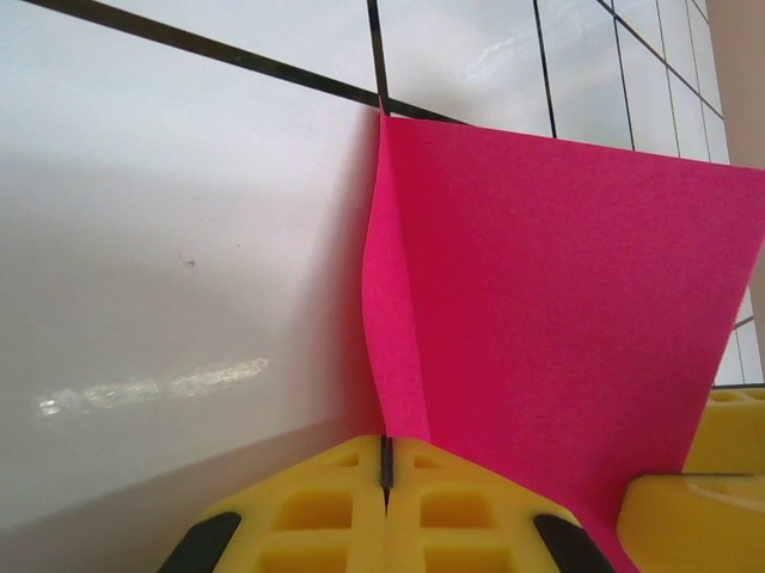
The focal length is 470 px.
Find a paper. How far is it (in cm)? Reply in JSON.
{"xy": [556, 283], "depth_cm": 10.8}
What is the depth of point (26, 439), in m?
0.065
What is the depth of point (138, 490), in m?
0.074
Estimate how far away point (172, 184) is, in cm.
8.3
